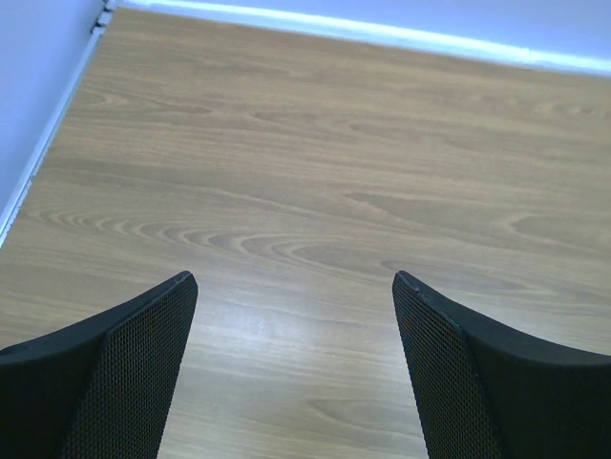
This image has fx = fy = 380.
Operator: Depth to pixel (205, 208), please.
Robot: 16.5 in
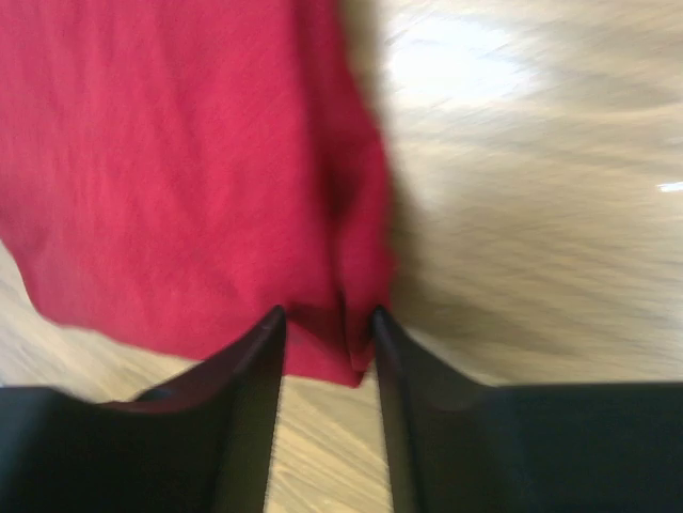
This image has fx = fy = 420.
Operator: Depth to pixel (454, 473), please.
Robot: 2.0 in
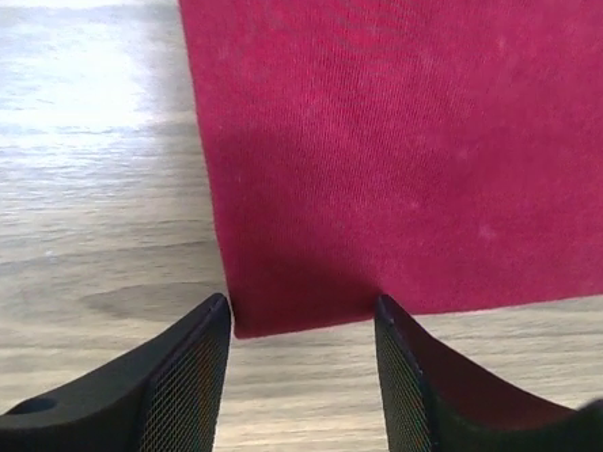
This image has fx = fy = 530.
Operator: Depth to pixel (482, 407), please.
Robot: 2.8 in
